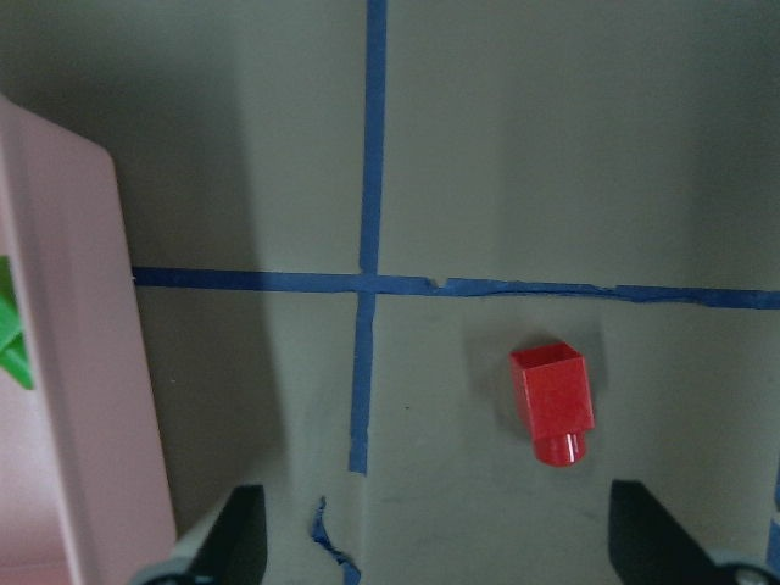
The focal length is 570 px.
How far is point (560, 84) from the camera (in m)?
0.287
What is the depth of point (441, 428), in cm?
30.7
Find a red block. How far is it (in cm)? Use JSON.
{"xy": [549, 372], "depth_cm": 27.2}
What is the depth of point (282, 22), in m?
0.282
